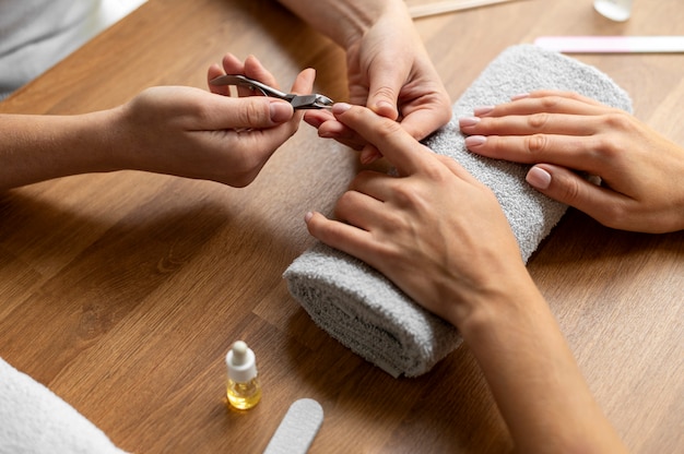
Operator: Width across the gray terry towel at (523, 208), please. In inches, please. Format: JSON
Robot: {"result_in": 4.2}
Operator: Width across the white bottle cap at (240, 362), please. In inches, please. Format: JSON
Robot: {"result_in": 0.8}
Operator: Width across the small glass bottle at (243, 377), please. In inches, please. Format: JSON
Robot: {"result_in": 0.7}
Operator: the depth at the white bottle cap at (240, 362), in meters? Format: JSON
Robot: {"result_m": 0.692}
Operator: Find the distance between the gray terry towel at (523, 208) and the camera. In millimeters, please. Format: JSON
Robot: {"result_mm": 779}
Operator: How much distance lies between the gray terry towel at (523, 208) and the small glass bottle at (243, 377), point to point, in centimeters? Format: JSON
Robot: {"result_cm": 24.1}
